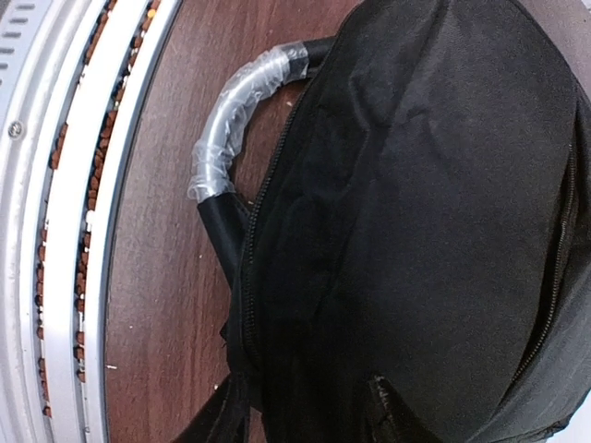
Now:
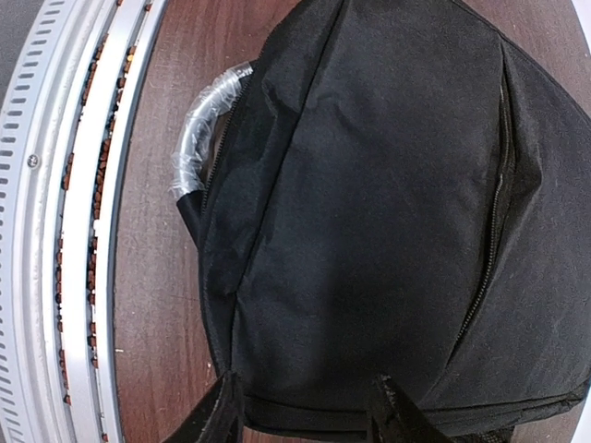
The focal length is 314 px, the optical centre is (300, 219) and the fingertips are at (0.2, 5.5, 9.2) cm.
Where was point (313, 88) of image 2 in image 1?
[405, 99]
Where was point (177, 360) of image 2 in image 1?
[180, 381]
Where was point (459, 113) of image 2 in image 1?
[535, 153]
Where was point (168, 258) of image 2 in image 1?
[178, 268]
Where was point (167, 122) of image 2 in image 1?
[191, 99]
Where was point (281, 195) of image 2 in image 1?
[362, 229]
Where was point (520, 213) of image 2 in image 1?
[580, 269]
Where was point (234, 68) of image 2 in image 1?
[283, 47]
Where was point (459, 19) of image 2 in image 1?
[544, 50]
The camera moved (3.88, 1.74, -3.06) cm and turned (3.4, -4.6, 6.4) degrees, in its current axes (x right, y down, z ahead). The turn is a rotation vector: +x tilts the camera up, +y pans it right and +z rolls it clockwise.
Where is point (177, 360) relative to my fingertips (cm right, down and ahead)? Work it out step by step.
Same point in image 1: (180, 381)
Lens distortion: too large to triangulate
Estimated depth ≈ 19.9 cm
Right of the camera ≈ -8.8 cm
Down from the camera ≈ 10.2 cm
From the fingertips = (right, down, depth) − fingertips = (-8.8, 10.2, 19.9) − (0.2, 5.5, 9.2) = (-9.0, 4.7, 10.7) cm
If I closed now, would that point be between the fingertips? no
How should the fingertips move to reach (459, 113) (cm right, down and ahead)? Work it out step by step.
Same point in image 1: (535, 153)
Lens distortion: too large to triangulate
Estimated depth ≈ 14.5 cm
Right of the camera ≈ 8.4 cm
Down from the camera ≈ -5.6 cm
From the fingertips = (right, down, depth) − fingertips = (8.4, -5.6, 14.5) − (0.2, 5.5, 9.2) = (8.2, -11.1, 5.3) cm
If I closed now, would that point be between the fingertips? no
